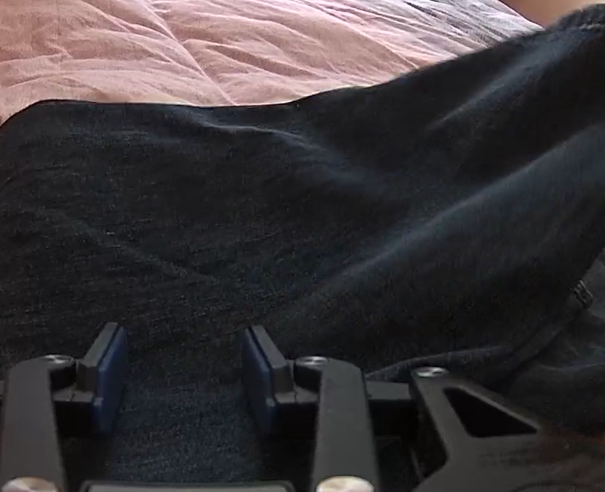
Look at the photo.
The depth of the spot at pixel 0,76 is 33.7 cm.
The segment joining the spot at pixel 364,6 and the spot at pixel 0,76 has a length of 69.9 cm.
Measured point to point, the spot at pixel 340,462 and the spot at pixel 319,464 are 0.3 cm apart.
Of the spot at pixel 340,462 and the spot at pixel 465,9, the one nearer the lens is the spot at pixel 340,462.
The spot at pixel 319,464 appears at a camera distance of 7.0 cm.
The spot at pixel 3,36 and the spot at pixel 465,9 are 111.1 cm apart.
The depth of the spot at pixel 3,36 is 39.6 cm.
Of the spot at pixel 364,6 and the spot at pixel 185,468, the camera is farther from the spot at pixel 364,6.
